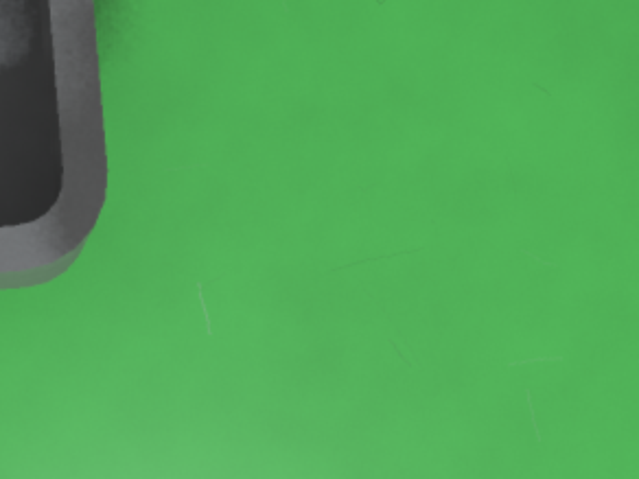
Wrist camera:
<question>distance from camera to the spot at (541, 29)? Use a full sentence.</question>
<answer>Measured from the camera, the spot at (541, 29) is 30.8 cm away.</answer>
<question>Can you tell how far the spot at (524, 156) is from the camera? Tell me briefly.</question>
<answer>The depth of the spot at (524, 156) is 30.4 cm.</answer>
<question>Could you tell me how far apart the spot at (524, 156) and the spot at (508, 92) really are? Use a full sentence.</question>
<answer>The actual distance between the spot at (524, 156) and the spot at (508, 92) is close to 1.8 cm.</answer>
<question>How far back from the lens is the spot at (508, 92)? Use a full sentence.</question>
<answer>Measured from the camera, the spot at (508, 92) is 30.4 cm away.</answer>
